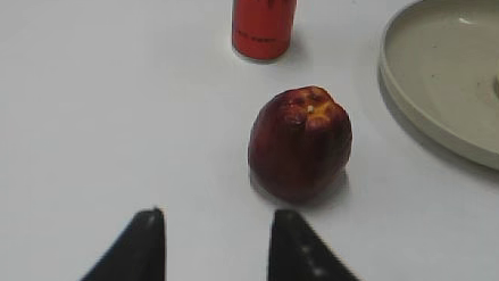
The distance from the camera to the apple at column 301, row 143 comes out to 0.33 meters.
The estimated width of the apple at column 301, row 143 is 0.07 meters.
